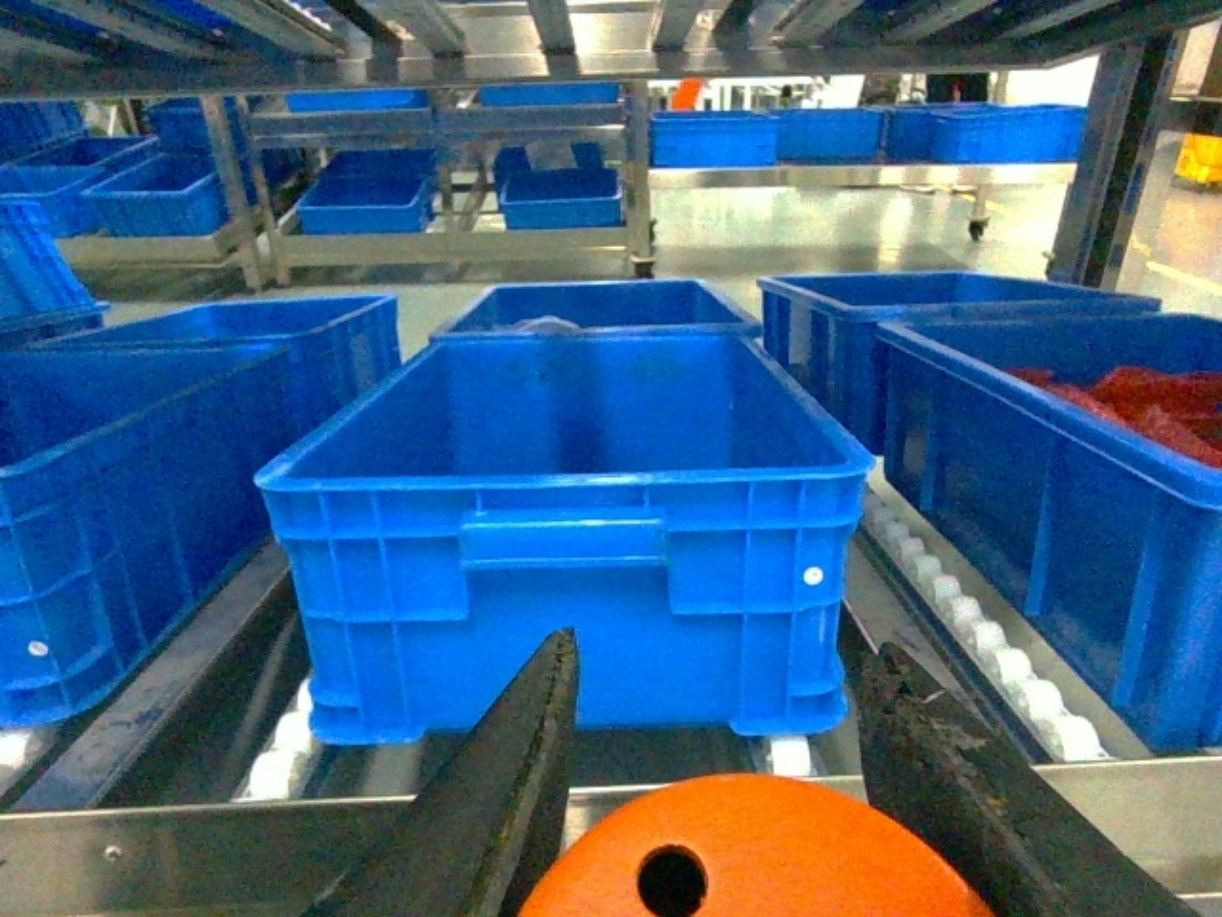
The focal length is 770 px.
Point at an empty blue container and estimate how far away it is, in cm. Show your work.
Location: (575, 575)
Edges: (281, 542), (851, 530)
Size in the image = √((851 - 281)² + (542 - 530)²) = 570 px
True size ≈ 29.6 cm
Distance = focal length × true size / size in the image = 770 × 29.6 / 570 = 40.0 cm
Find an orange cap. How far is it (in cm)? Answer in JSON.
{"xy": [764, 866], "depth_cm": 6.2}
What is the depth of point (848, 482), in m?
0.39
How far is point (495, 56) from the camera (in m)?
1.03
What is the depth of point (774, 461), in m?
0.62
